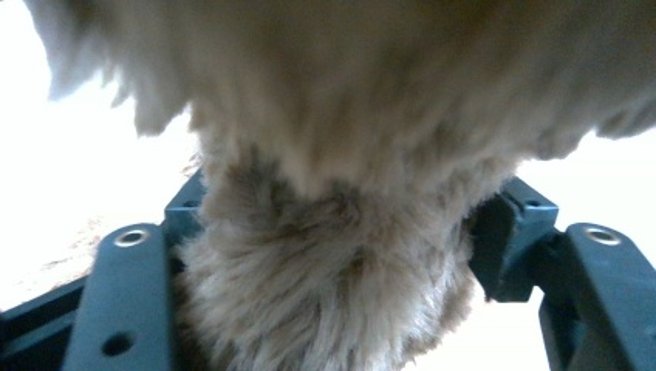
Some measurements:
Quick one: depth of the spot at (387, 245)?
(1) 145 millimetres (2) 69 millimetres
2
the depth at the spot at (375, 192)?
(1) 30 millimetres (2) 45 millimetres (3) 69 millimetres
3
How far away from the viewer does the spot at (533, 240) sit?
(1) 52 millimetres (2) 77 millimetres
2
Report the point-to-point distance between the spot at (257, 254) and the spot at (235, 241). [mm] Roughly is fine.
5 millimetres
How far does the camera sit from the spot at (257, 254)?
(1) 132 millimetres (2) 33 millimetres (3) 17 millimetres (4) 67 millimetres
4
Let me know the depth of the spot at (262, 282).
(1) 37 millimetres (2) 21 millimetres (3) 65 millimetres
3
If I drew a straight line from the spot at (387, 245) to the spot at (262, 282), how long would it be?
(1) 49 millimetres (2) 26 millimetres
2
